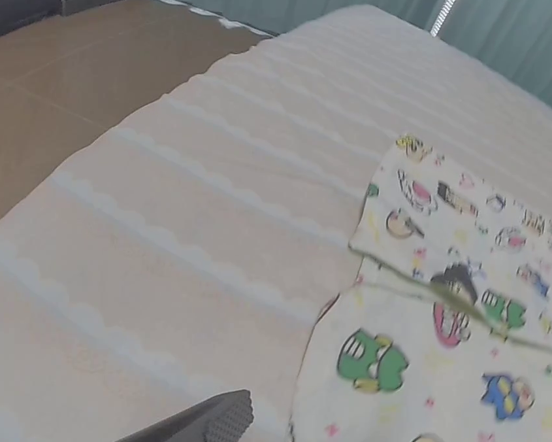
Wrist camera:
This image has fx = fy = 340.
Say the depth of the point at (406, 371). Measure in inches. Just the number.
8.0
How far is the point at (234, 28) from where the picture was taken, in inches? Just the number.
71.6
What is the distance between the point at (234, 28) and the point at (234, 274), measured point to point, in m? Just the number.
1.926
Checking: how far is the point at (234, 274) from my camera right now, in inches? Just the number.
9.9
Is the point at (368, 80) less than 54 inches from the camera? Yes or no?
Yes
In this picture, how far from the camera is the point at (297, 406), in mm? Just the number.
189
